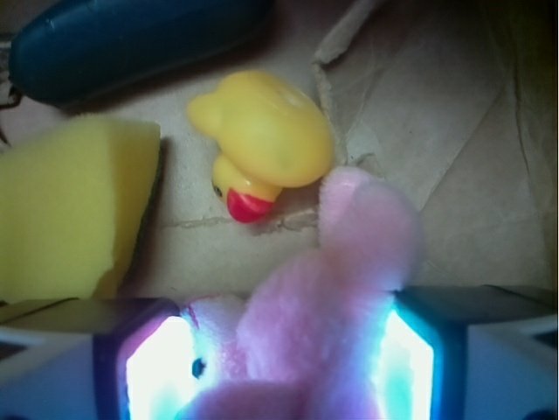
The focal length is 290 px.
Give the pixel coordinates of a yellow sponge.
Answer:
[71,211]

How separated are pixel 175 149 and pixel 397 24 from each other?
0.292ft

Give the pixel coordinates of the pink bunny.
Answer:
(341,288)

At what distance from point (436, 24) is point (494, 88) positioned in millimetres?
30

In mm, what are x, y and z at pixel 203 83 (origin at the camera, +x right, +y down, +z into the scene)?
(-22, -46, 100)

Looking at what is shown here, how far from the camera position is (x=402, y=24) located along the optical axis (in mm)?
94

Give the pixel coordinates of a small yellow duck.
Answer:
[265, 141]

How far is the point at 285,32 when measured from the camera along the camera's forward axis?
0.098 metres

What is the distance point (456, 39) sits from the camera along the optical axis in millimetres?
92

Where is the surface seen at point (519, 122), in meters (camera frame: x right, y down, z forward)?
(0.086, -0.031, 0.089)

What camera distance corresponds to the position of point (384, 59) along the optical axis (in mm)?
94

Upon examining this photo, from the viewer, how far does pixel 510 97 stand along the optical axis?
9.0 cm

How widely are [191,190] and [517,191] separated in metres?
0.109

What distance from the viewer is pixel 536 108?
0.088m

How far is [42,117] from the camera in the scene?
0.345 ft

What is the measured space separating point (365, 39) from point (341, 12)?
1.3cm

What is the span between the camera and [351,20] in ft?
0.308
